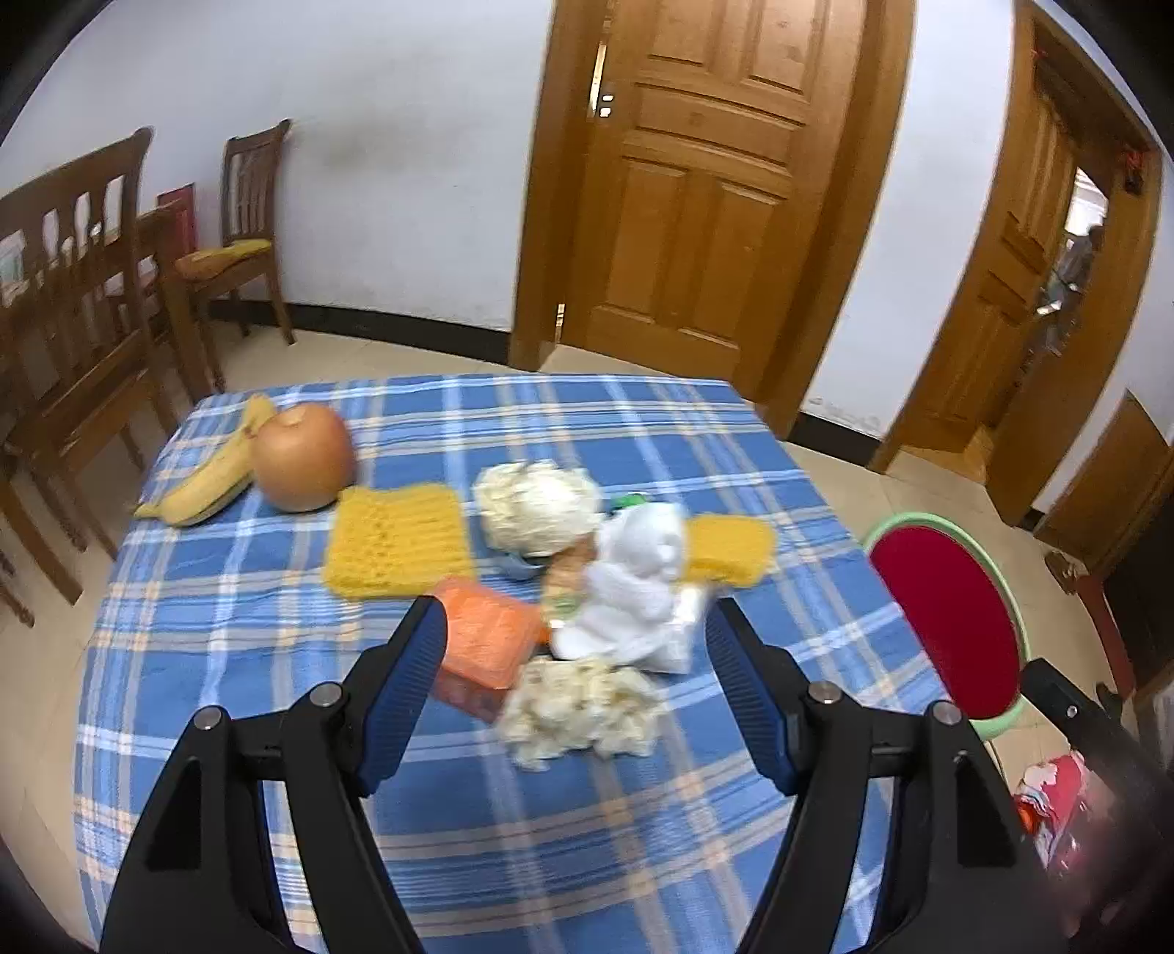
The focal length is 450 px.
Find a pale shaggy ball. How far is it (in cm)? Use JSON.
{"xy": [536, 503], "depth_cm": 21.3}
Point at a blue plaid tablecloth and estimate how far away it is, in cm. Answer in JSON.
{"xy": [243, 661], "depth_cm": 17.5}
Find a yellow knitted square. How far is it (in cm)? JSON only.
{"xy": [400, 540], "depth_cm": 23.5}
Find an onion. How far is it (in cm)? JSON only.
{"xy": [303, 459], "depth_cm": 22.6}
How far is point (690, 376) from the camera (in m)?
1.588
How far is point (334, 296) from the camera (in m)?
1.445
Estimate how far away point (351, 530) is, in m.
0.228
